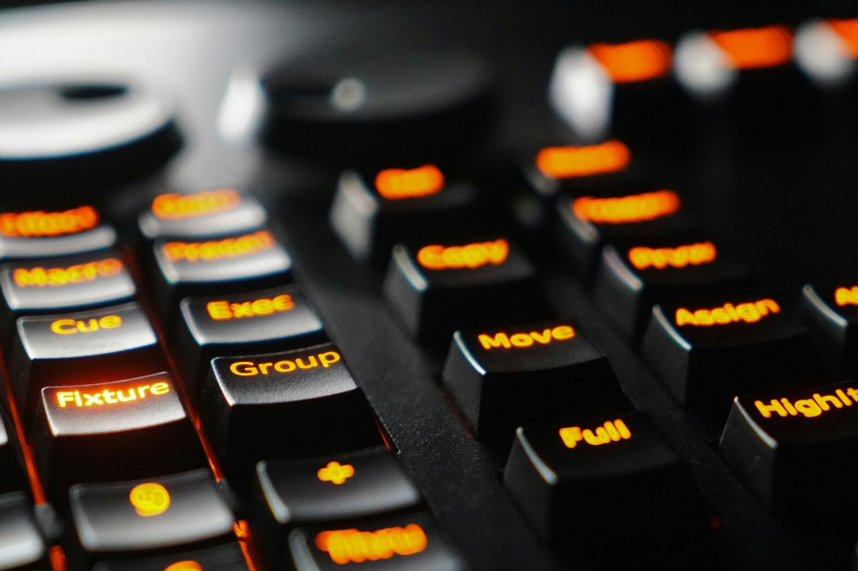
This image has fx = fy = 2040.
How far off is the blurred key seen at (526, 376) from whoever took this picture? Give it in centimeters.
21.2
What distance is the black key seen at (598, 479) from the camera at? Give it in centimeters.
19.1
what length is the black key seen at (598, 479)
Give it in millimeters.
17
